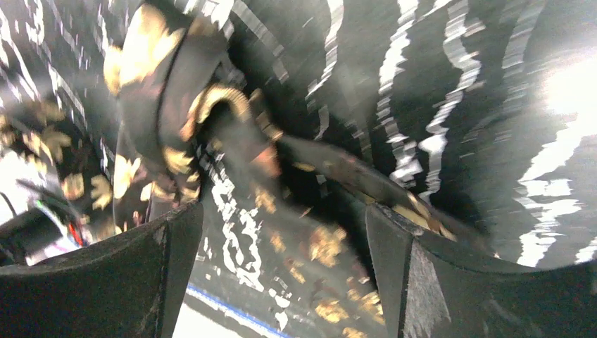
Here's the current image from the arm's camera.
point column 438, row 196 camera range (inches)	5.5
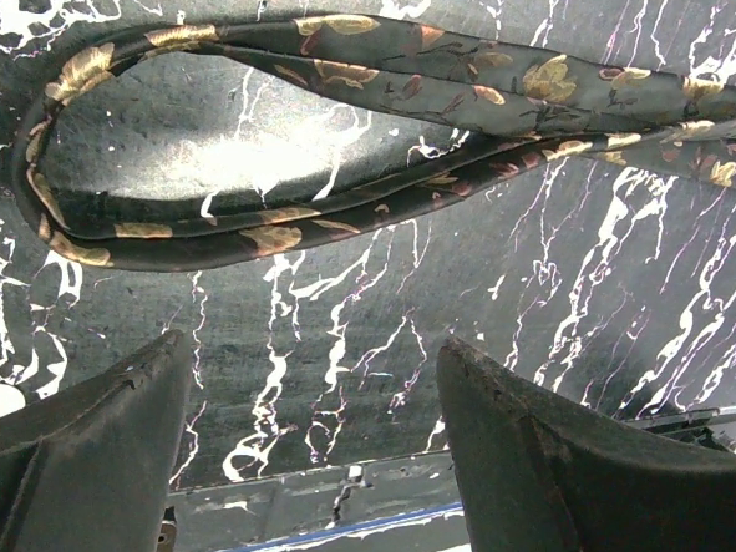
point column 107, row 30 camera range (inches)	6.6
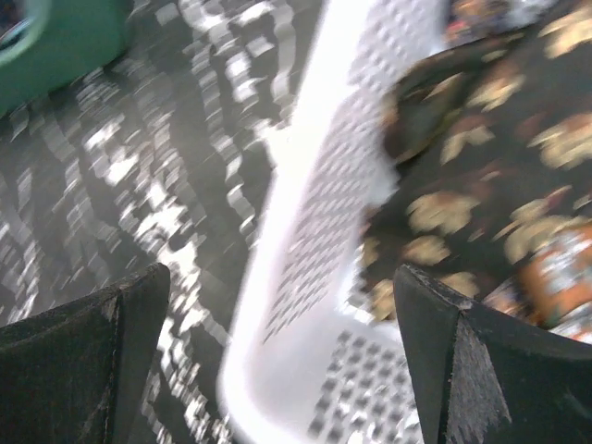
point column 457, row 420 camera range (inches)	3.6
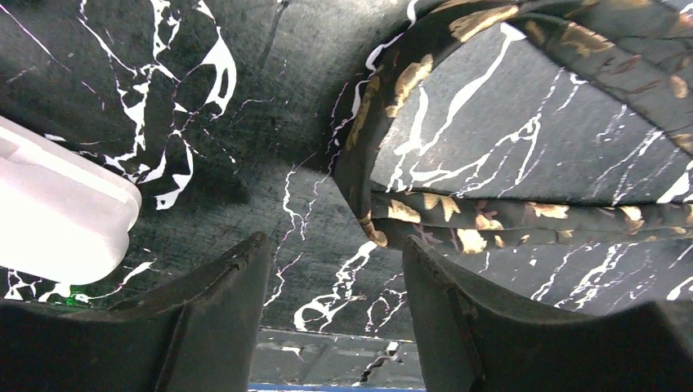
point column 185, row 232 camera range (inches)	6.5
